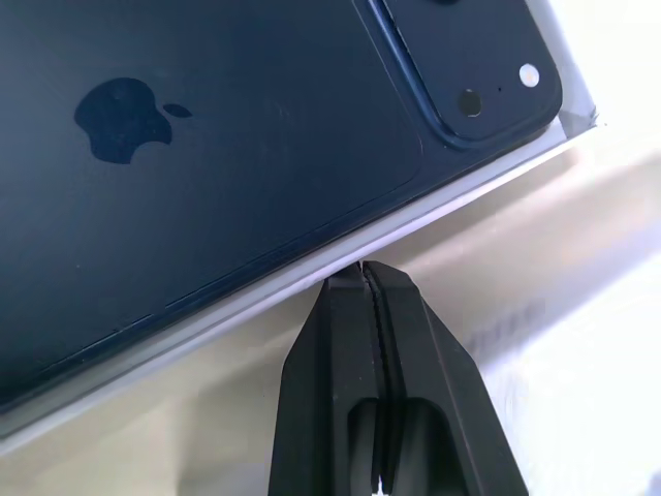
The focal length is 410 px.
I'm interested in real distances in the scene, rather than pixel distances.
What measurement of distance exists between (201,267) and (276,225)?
16mm

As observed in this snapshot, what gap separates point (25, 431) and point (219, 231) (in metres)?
0.049

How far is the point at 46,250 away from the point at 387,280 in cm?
6.3

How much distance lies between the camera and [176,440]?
4.01 inches

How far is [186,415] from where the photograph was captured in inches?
4.04

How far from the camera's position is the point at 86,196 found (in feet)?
0.236

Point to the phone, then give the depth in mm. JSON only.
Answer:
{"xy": [206, 155], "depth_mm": 77}

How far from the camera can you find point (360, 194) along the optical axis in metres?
0.083

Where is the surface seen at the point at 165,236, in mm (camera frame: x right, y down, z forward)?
(-29, -2, 74)

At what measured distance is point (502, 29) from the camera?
0.094m

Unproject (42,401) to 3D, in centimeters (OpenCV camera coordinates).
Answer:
(-5.0, 2.7, 7.1)

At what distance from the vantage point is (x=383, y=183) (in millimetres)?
85

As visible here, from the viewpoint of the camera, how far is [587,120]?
11.2 cm

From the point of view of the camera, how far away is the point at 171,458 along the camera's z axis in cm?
10.1

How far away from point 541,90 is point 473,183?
2.7cm
